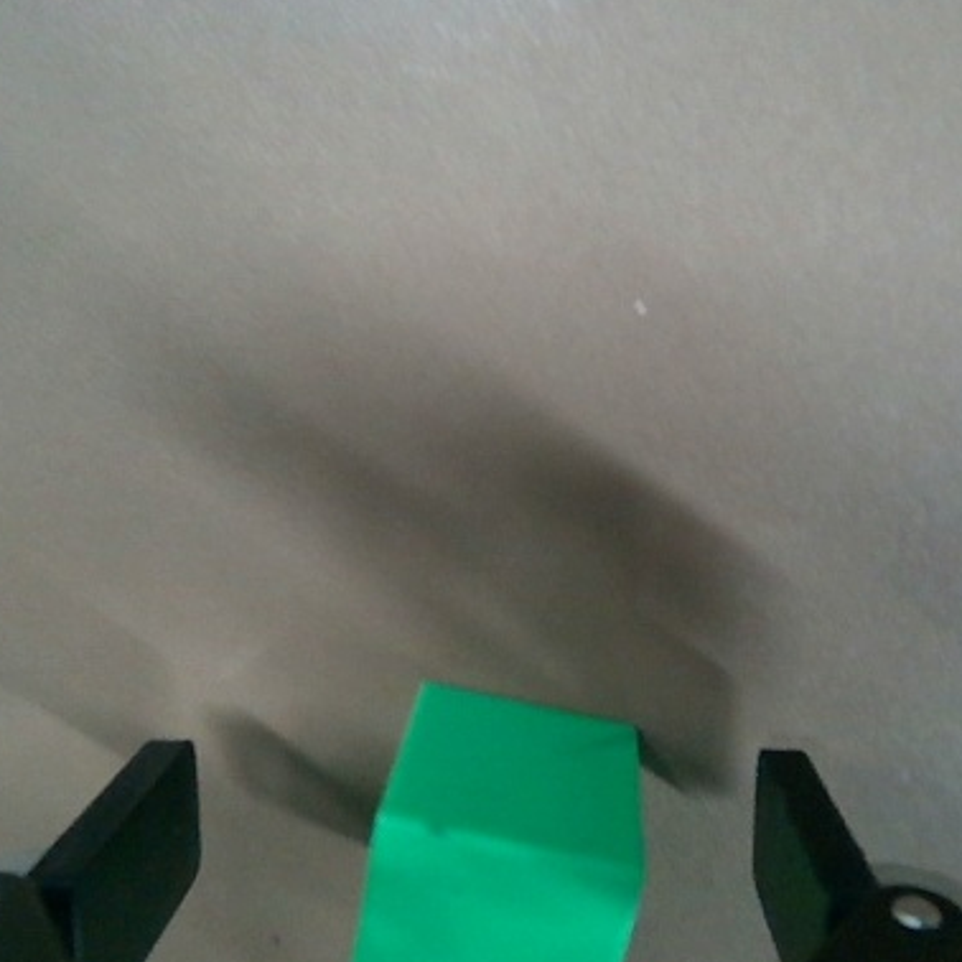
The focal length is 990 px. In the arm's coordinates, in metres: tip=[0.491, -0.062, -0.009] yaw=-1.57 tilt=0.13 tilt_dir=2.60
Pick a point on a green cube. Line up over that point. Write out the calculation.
Green cube: pixel (507, 869)
Where the gripper would land: (477, 813)
Error right in the picture: about 0.010 m
Error up in the picture: about 0.023 m (measured in the arm's xy plane; from this camera angle, the point appears below the landing spot)
Picture right, in the arm's axes = (cos(yaw), sin(yaw)) = (cos(-1.57), sin(-1.57)) = (0.001, -1.000)
Picture up, in the arm's axes = (-sin(yaw), cos(yaw)) = (1.000, 0.001)
Move = error right * picture right + error up * picture up = 0.010 * (0.001, -1.000) + 0.023 * (1.000, 0.001) = (0.023, -0.010) m
Goal = tip + move = (0.491, -0.062) + (0.023, -0.010) = (0.514, -0.072) m
Distance to move = sqrt(0.023^2 + (-0.010)^2) = 0.025 m
Lined up before the move (within 0.02 m)? 0.025 >= 0.02, so no
